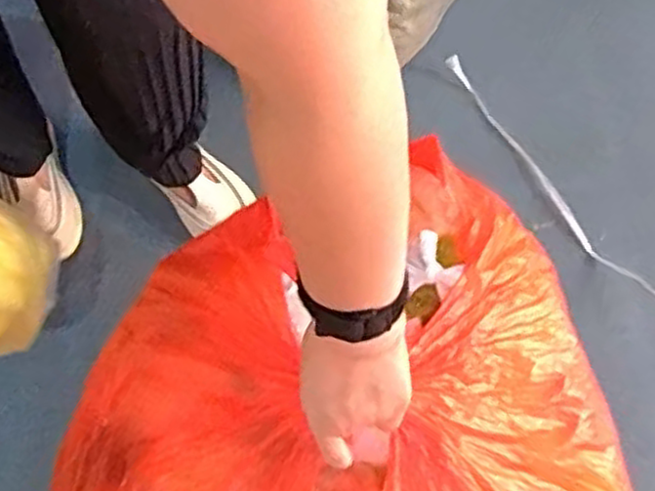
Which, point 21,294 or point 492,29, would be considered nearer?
point 21,294

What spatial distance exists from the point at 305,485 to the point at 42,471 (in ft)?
2.744

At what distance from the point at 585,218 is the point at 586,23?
0.308m

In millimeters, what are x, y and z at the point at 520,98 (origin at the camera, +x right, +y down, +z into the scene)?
(291, -229, 1162)

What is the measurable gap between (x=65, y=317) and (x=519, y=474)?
2.301 feet

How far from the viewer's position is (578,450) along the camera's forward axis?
646 millimetres

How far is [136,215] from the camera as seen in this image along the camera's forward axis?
111.2cm

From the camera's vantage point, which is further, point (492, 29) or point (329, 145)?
point (492, 29)

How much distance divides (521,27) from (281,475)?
2.766 feet

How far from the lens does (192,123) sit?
3.062 feet

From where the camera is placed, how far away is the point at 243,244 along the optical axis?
2.224 feet

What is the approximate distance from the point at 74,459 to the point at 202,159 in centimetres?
48.9

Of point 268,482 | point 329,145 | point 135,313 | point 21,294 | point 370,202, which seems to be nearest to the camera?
point 329,145

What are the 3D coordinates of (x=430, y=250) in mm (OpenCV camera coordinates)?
(84, 3, 643)

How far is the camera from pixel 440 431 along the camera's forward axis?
0.587 m

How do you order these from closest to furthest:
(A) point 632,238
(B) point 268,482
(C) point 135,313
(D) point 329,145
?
1. (D) point 329,145
2. (B) point 268,482
3. (C) point 135,313
4. (A) point 632,238

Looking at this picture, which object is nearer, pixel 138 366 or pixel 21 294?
pixel 138 366

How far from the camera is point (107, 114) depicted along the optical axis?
3.158ft

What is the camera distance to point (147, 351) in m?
0.653

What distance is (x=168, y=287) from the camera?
0.693m

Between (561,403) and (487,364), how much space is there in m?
0.072

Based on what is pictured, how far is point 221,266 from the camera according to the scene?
0.676 metres

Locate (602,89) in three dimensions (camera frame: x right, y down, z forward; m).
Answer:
(0.410, -0.239, 1.158)
